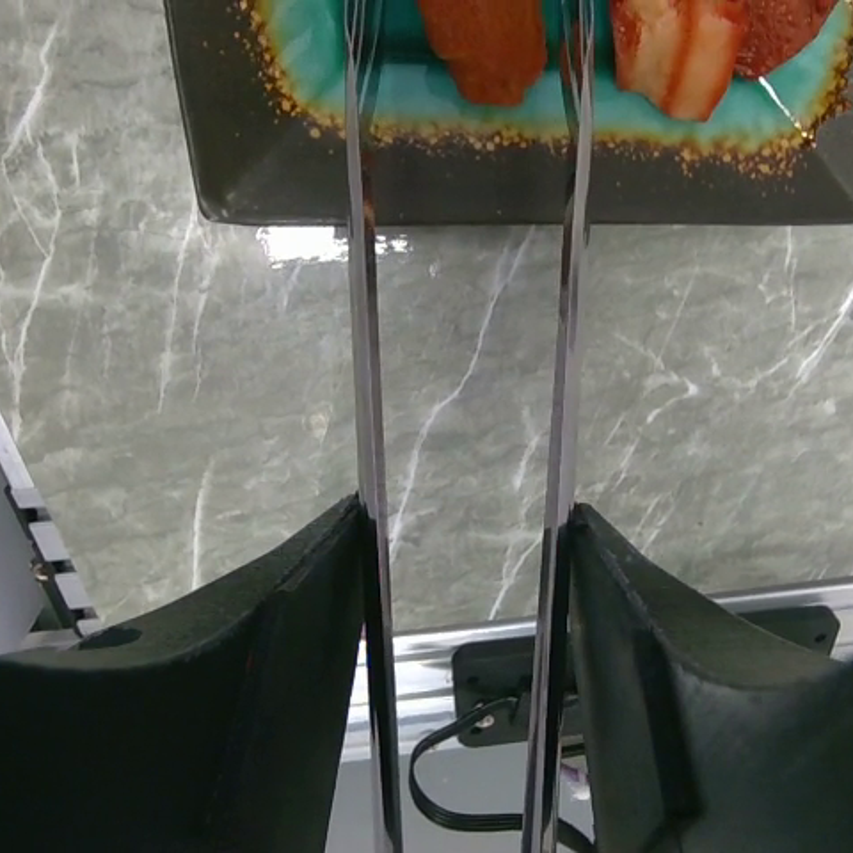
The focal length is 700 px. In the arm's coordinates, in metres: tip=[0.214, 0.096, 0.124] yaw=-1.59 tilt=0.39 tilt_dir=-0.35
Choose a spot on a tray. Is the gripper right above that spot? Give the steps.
Tray: pixel (256, 61)
Where the gripper would land: (441, 318)
Offset right in the picture ~ -0.048 m
Offset up in the picture ~ 0.084 m
Picture right, in the arm's axes = (cos(yaw), sin(yaw)) = (cos(-1.59), sin(-1.59)) = (-0.019, -1.000)
Picture up, in the arm's axes = (-sin(yaw), cos(yaw)) = (1.000, -0.019)
Move = offset right * picture right + offset up * picture up = -0.048 * (-0.019, -1.000) + 0.084 * (1.000, -0.019) = (0.085, 0.046) m
Goal = tip + move = (0.214, 0.096) + (0.085, 0.046) = (0.299, 0.142) m
Distance to move = sqrt(0.085**2 + 0.046**2) = 0.097 m
Lined up (within 0.02 m)? 0.097 >= 0.02, so no
